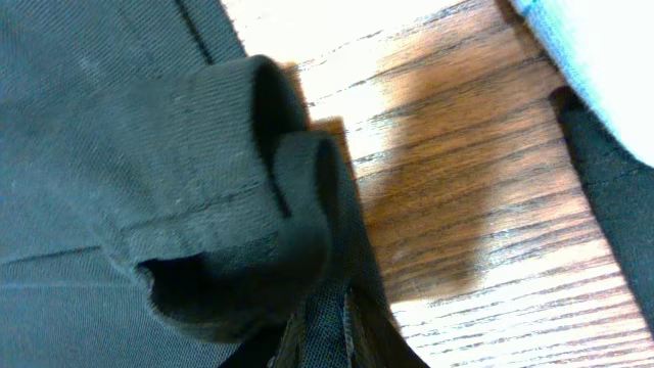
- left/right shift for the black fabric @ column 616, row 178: 6.4 centimeters to the right
